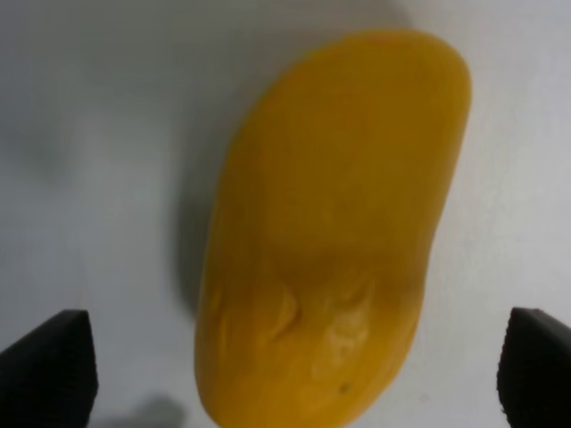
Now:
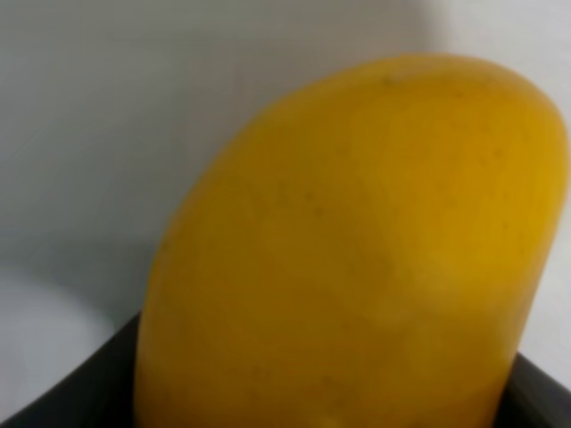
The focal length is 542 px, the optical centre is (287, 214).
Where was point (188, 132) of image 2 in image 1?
[226, 90]
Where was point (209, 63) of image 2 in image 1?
[241, 40]
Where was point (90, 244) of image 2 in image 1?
[154, 176]
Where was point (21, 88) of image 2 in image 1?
[110, 60]
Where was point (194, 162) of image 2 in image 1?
[230, 112]
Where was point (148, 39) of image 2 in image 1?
[200, 24]
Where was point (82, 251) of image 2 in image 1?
[148, 181]
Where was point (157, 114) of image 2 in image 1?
[205, 77]
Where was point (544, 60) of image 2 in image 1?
[474, 33]
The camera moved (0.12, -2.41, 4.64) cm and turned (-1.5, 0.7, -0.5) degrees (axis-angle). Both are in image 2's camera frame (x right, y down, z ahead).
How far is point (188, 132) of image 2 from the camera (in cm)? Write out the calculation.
Match in image 1: (226, 90)
Lens distortion: small
Corrected for the turn = (226, 90) rotated by (1.5, -0.7, 0.5) degrees = (220, 74)
Parallax in y = 74 - 132 = -58 px
Pixels from centre = 74 - 214 = -140 px
Depth = (focal length * move down - pixels from centre * move ahead) / parallax = (542 * (-2.41) - (-140) * 4.64) / (-58) = (-1306.22 - (-649.6)) / (-58) = -656.62 / (-58) = 11.3 cm
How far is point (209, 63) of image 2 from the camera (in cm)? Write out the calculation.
Match in image 1: (241, 40)
Lens distortion: small
Corrected for the turn = (241, 40) rotated by (1.5, -0.7, 0.5) degrees = (235, 24)
Parallax in y = 24 - 63 = -39 px
Pixels from centre = 24 - 214 = -190 px
Depth = (focal length * move down - pixels from centre * move ahead) / parallax = (542 * (-2.41) - (-190) * 4.64) / (-39) = (-1306.22 - (-881.6)) / (-39) = -424.62 / (-39) = 10.9 cm
